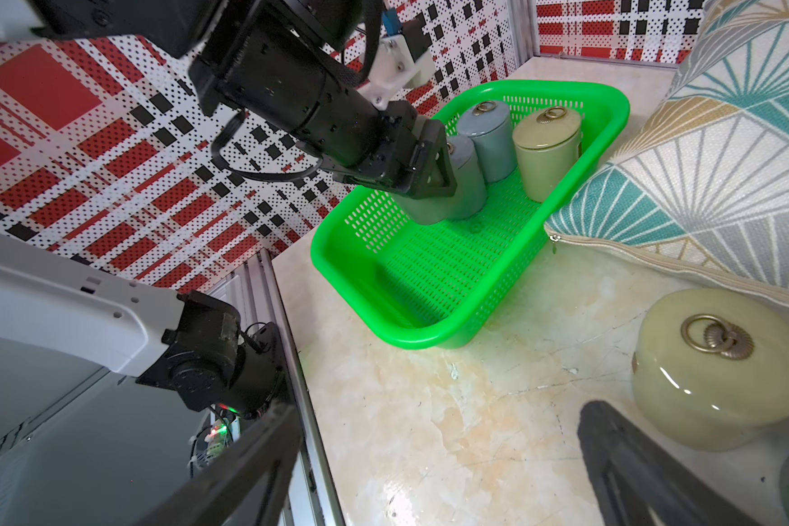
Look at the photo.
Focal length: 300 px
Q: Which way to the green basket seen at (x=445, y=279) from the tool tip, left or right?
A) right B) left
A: A
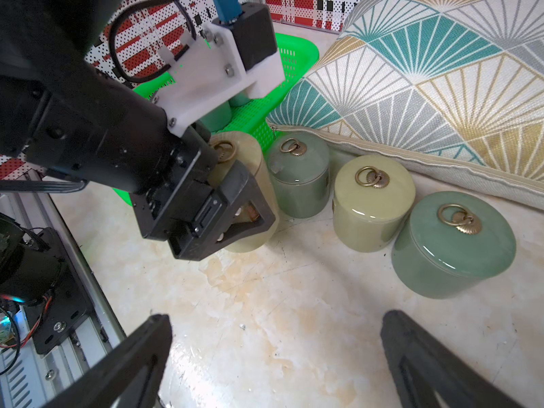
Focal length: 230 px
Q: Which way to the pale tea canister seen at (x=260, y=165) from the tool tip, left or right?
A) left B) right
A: A
